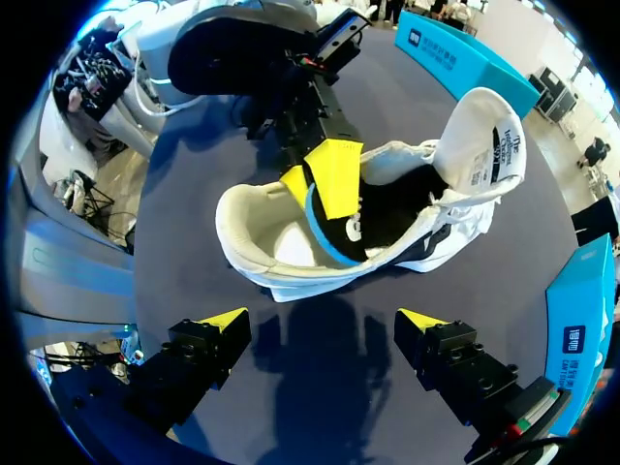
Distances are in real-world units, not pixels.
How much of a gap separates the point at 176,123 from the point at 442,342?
0.48 metres

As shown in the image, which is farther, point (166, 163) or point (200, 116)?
point (200, 116)

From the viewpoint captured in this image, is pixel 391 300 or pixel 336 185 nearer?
pixel 336 185

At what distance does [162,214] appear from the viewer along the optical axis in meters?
0.22

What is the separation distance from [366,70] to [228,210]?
437 mm

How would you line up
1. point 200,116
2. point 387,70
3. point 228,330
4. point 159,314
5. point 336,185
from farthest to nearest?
point 387,70 > point 200,116 > point 159,314 > point 336,185 > point 228,330

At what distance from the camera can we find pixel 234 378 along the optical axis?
0.17 metres

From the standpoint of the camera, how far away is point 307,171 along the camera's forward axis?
10.6 centimetres

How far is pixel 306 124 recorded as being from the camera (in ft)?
0.32

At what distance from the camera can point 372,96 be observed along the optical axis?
286 mm

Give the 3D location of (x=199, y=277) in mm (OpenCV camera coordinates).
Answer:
(-142, 45, 198)

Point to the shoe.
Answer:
[292,252]

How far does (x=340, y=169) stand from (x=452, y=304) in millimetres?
200

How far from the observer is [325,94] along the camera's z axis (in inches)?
3.69

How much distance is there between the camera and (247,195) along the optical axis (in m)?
0.11

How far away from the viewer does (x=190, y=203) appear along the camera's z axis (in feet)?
0.74

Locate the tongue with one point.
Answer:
(499, 145)

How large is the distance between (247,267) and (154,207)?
0.835 feet

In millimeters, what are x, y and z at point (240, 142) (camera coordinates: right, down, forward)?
(-119, -137, 253)
